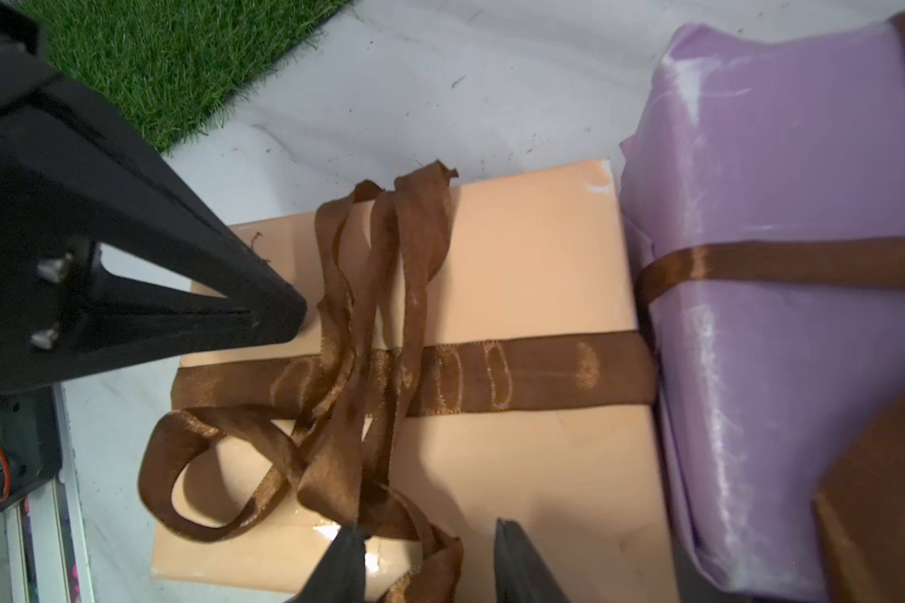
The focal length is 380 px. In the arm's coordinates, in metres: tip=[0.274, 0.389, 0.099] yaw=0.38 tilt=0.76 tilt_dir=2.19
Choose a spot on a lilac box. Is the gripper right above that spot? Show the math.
Lilac box: at (777, 146)
Spot straight below the gripper: (432, 539)
Offset right in the picture ≈ 0.093 m
Offset up in the picture ≈ 0.092 m
Picture right, in the arm's axes = (cos(yaw), sin(yaw)) = (cos(0.38), sin(0.38)) = (0.929, 0.371)
Picture up, in the arm's axes = (-sin(yaw), cos(yaw)) = (-0.371, 0.929)
Move = offset right × picture right + offset up × picture up = 0.093 × (0.929, 0.371) + 0.092 × (-0.371, 0.929) = (0.052, 0.120) m
Goal = tip + move = (0.274, 0.389) + (0.052, 0.120) = (0.326, 0.509) m
Length of the move = √(0.052² + 0.120²) = 0.131 m
Lined up (within 0.02 m)? 0.131 ≥ 0.02, so no
